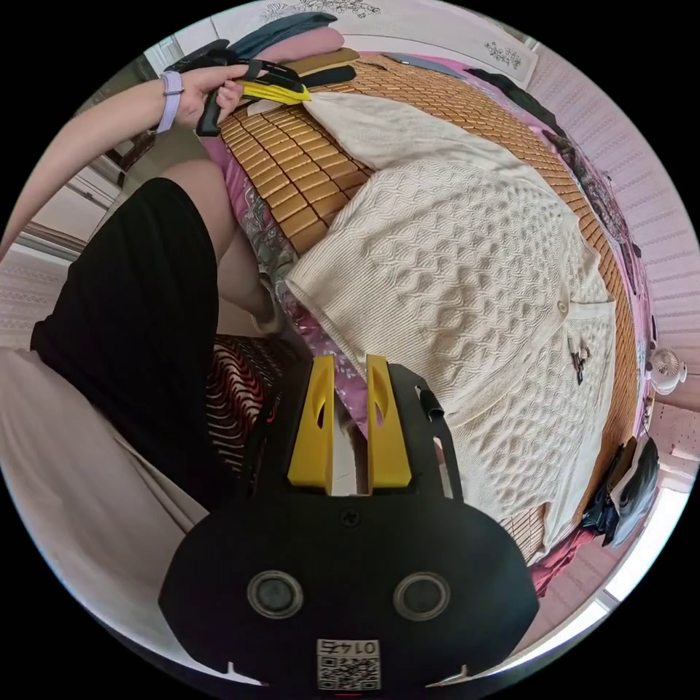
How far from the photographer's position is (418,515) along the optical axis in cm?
4.3

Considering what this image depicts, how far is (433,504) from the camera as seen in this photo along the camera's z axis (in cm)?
4.5

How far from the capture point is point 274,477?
0.187 feet

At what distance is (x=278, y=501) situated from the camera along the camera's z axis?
4.7 centimetres

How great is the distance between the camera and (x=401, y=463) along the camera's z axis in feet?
0.203

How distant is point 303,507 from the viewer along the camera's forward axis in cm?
4.6

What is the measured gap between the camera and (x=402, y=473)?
5.9cm
